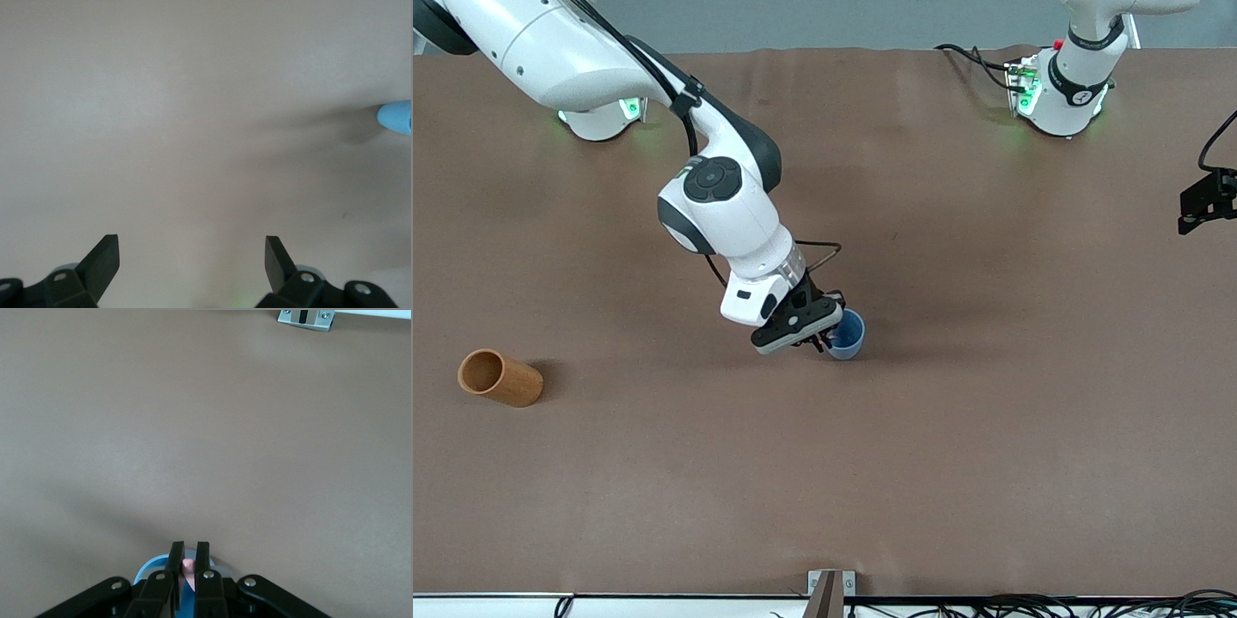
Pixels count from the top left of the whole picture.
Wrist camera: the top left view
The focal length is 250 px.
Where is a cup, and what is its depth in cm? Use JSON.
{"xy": [395, 117], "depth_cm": 51.0}
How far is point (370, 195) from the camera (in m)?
0.618
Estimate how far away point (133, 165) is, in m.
0.600
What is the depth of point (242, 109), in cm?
57.6
